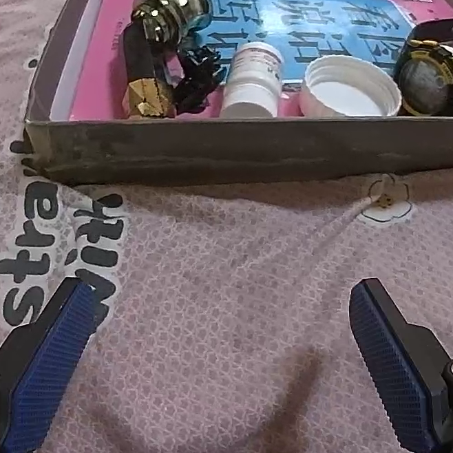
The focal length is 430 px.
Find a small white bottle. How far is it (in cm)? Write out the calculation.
Location: (253, 86)
Edge pixels: (227, 77), (281, 85)
Span in pixels = √((281 − 227)² + (85 − 77)²) = 55 px
Real span ≈ 2.5 cm
Distance = focal length × real span ÷ span in pixels = 430 × 2.5 ÷ 55 = 19.5 cm
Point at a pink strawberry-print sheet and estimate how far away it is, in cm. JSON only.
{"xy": [223, 444], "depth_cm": 12.1}
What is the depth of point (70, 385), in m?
0.126
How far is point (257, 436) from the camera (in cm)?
12.4
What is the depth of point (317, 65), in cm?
21.3
